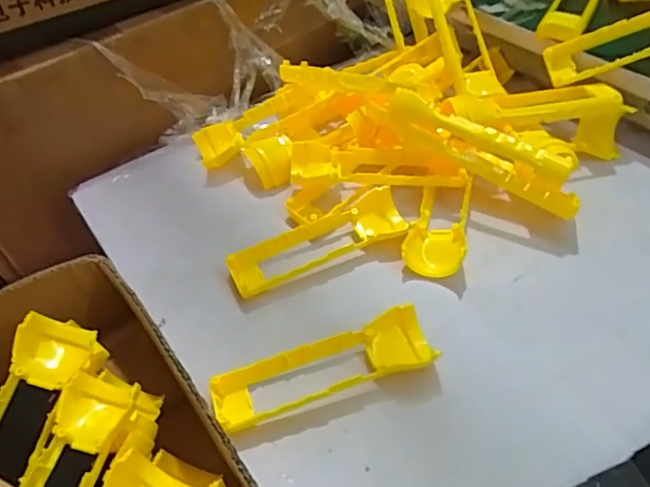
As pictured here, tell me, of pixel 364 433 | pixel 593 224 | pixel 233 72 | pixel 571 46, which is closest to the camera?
pixel 364 433

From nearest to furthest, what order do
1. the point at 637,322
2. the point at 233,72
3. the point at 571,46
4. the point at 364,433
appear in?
1. the point at 364,433
2. the point at 637,322
3. the point at 571,46
4. the point at 233,72

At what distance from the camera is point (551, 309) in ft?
1.45

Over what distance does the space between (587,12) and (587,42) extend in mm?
42

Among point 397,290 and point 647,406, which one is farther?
point 397,290

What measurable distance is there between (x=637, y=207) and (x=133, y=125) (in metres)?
0.51

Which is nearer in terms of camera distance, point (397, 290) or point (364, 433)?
point (364, 433)

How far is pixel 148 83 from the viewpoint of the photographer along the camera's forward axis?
22.13 inches

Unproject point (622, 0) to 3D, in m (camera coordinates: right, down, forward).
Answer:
(0.339, -0.278, 0.620)

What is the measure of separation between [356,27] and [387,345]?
1.337ft

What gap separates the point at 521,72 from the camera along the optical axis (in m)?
0.63

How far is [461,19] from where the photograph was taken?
0.64 metres

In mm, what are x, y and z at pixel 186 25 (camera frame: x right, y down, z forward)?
(-145, -229, 562)

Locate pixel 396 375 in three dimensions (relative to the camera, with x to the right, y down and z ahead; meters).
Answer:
(0.053, 0.097, 0.396)

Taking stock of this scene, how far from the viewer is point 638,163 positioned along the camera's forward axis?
0.55m

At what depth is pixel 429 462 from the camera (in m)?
0.36

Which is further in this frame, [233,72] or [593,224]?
[233,72]

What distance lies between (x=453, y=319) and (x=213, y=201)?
0.26 m

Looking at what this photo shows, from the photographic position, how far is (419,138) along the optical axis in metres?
0.49

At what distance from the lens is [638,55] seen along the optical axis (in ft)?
1.69

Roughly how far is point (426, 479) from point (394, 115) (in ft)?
1.00

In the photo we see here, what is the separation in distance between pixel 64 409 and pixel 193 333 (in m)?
0.12

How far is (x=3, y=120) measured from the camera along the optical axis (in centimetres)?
51.3
